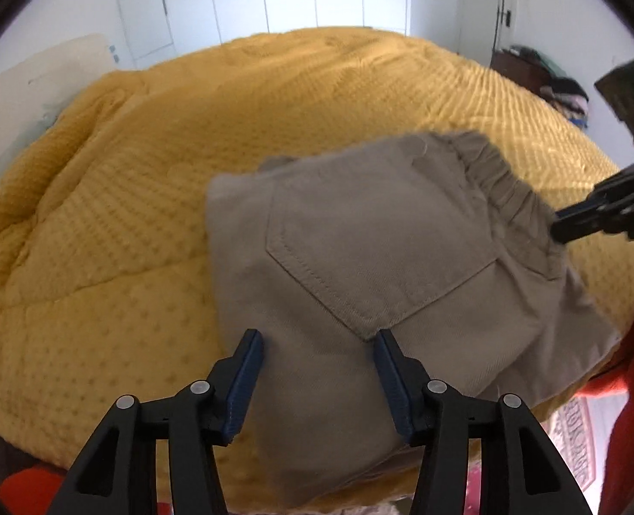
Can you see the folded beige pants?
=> yes
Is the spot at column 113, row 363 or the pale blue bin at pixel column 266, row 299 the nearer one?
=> I can't see the pale blue bin here.
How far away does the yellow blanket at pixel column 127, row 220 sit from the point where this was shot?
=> 25.2 centimeters
